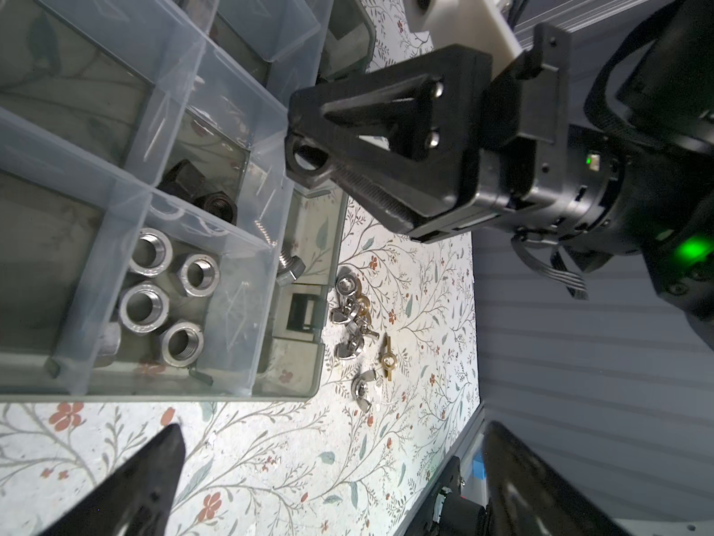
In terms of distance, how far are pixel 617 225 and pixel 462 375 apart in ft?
1.65

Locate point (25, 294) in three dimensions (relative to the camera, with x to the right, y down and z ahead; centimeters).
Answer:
(-14.4, 1.1, 11.8)

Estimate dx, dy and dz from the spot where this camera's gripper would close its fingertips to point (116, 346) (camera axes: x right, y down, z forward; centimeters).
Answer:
(-9.9, -1.8, 3.2)

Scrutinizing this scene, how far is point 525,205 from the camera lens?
0.12 meters

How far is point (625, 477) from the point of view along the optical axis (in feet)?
1.97

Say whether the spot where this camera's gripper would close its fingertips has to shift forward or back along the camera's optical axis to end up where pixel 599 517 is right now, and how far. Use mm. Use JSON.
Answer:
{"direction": "back", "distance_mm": 28}

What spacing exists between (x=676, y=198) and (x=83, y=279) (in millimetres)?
288

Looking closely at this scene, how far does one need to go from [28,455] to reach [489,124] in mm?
235

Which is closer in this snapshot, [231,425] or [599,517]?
[599,517]

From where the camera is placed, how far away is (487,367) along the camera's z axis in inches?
28.46

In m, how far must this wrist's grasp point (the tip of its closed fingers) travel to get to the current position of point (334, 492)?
0.24

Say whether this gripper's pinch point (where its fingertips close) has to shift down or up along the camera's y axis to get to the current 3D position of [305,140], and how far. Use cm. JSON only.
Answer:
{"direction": "up", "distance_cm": 10.4}

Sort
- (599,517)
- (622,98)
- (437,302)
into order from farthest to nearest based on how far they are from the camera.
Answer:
(437,302)
(622,98)
(599,517)

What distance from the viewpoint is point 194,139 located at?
18.2 cm

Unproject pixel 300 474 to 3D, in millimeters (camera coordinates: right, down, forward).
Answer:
(-49, 162, 250)

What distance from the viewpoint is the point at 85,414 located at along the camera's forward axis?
0.443 feet

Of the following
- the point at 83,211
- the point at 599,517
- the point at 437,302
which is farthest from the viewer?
the point at 437,302

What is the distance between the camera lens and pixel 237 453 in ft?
0.66

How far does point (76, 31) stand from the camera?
0.13 meters

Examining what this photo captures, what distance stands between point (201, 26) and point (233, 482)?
9.93 inches

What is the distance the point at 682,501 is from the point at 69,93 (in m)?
0.93

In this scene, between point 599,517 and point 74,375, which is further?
point 74,375

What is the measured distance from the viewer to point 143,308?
15.2 centimetres

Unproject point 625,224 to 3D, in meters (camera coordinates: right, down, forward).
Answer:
(0.133, -0.020, 0.162)

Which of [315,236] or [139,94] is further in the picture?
[315,236]

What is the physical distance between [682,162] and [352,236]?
0.757 ft

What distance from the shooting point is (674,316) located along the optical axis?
1.808 ft
